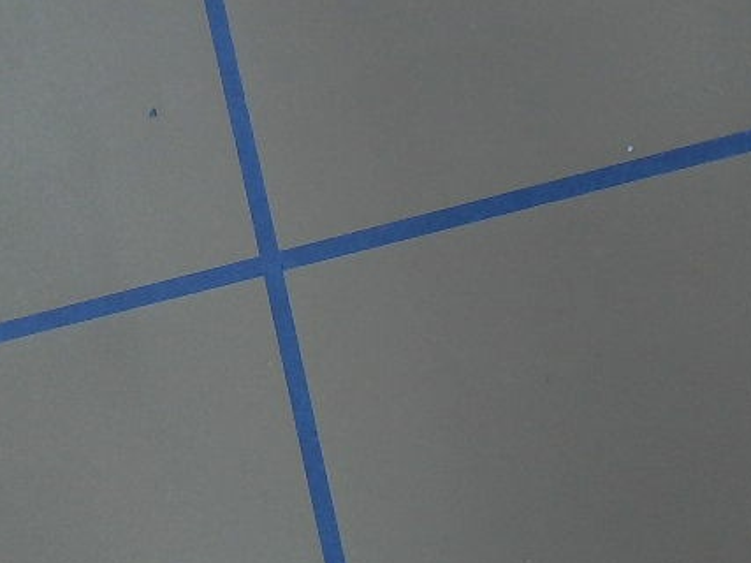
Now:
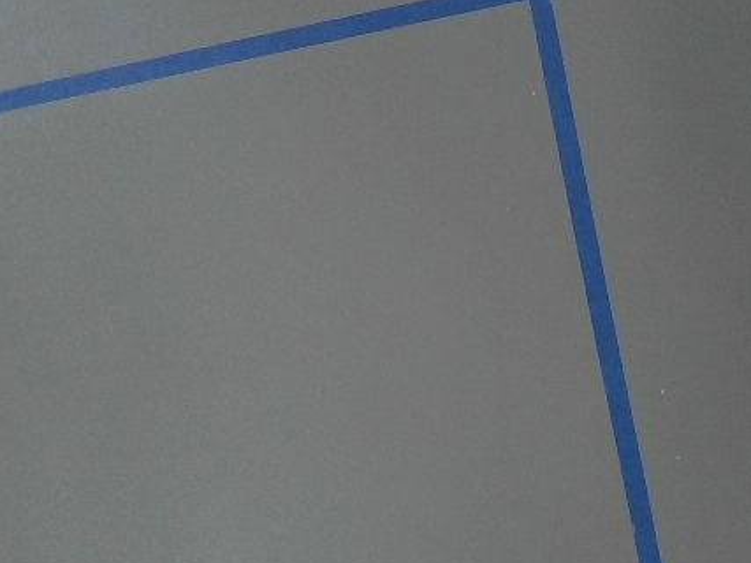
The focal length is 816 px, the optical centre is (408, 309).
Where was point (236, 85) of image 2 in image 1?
[13, 358]
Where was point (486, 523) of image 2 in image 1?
out of view
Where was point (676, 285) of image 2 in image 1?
[416, 542]
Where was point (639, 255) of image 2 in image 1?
[380, 513]
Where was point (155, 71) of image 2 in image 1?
out of view
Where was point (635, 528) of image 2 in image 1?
out of view
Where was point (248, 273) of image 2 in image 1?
[26, 533]
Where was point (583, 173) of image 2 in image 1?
[325, 434]
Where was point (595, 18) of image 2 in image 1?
[330, 287]
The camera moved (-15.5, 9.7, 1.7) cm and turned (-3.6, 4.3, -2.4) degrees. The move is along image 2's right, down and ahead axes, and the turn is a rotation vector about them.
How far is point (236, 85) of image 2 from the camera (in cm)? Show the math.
Same point in image 1: (13, 358)
Lens distortion: small
Without the rotation = (13, 358) rotated by (3.6, -4.3, 2.4) degrees = (-66, 289)
Disparity in x = -66 - 236 = -302 px
Pixels from centre = -66 - 408 = -474 px
Depth = (focal length * move right - pixels from centre * move ahead) / disparity = (816 * (-15.5) - (-474) * 1.7) / (-302) = (-12648 - (-805.8)) / (-302) = -11842.2 / (-302) = 39.2 cm
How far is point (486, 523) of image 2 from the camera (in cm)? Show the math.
Same point in image 1: out of view, so can't triangulate
Depth: about 38.8 cm
